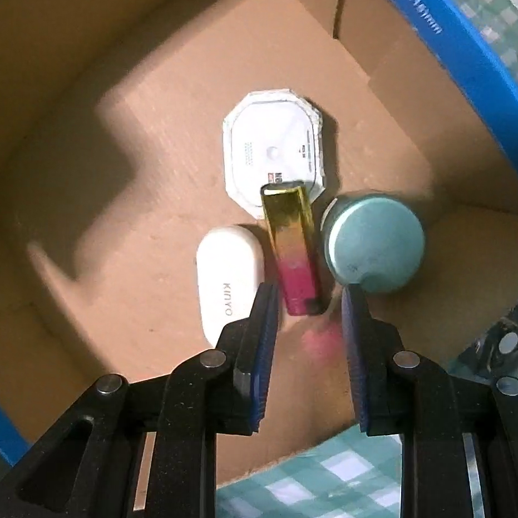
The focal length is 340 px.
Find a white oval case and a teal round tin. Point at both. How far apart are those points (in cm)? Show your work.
White oval case: pixel (227, 277), depth ≈ 17.0 cm
Teal round tin: pixel (374, 244), depth ≈ 13.3 cm
Gap in the image plane ≈ 7.1 cm
Depth gap = 17.0 - 13.3 = 3.7 cm
Total distance = √(gap in the image plane² + depth gap²) = √(7.1² + 3.7²) = 8.0 cm
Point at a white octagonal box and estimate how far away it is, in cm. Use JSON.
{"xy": [274, 149], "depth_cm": 17.1}
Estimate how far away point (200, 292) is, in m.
0.174
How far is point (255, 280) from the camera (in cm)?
17.1
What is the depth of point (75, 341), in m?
0.200
